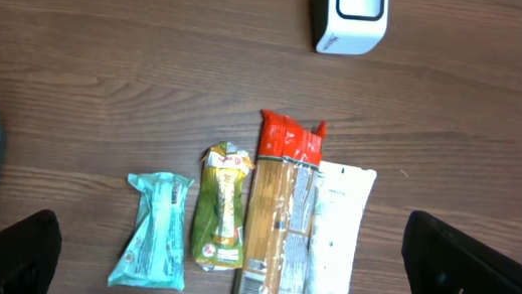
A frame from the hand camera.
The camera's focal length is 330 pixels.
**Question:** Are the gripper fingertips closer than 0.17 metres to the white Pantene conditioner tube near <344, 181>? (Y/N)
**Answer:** N

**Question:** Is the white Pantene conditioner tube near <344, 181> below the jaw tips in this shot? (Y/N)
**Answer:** N

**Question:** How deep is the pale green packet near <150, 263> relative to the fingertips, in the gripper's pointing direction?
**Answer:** 17.2 centimetres

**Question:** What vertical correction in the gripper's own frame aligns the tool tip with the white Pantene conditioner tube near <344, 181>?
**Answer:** 19.0 centimetres down

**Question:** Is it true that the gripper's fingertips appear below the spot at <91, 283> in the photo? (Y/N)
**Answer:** N

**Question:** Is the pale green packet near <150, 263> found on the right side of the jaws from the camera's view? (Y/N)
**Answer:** N

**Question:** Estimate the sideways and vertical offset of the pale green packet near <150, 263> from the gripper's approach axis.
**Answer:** 8.2 centimetres left / 22.6 centimetres down

